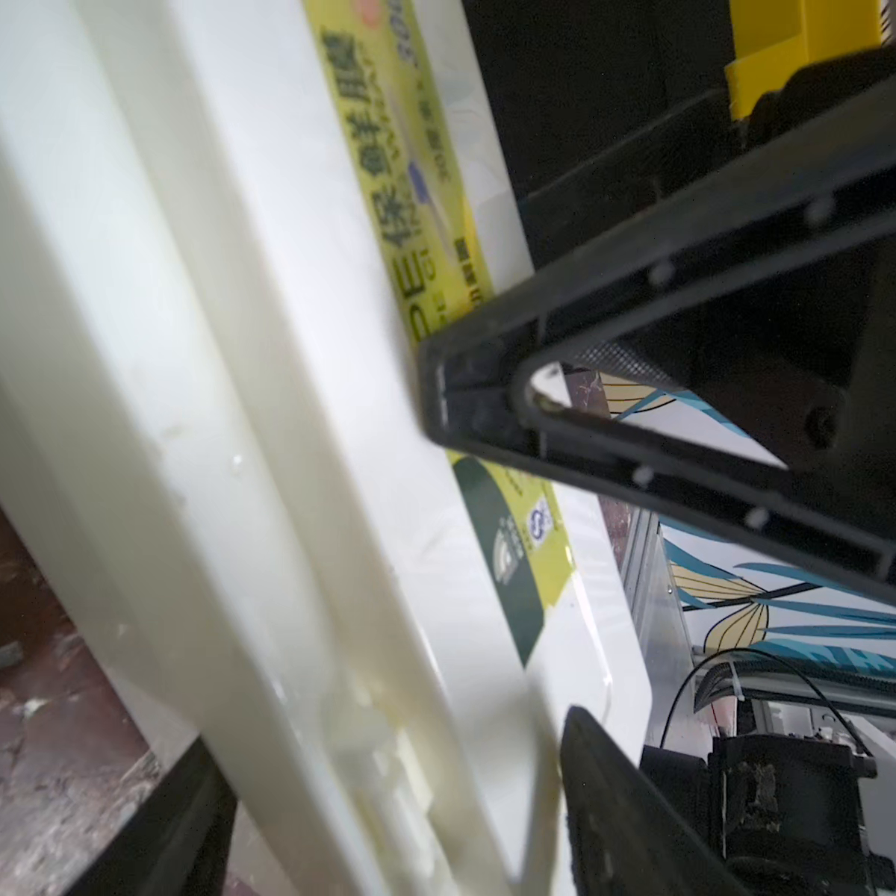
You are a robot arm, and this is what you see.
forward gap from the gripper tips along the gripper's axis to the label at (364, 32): 2.5 cm
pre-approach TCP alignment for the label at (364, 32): 0.4 cm to the left, 10.5 cm up
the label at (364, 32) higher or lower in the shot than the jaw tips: higher
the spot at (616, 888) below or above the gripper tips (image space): below
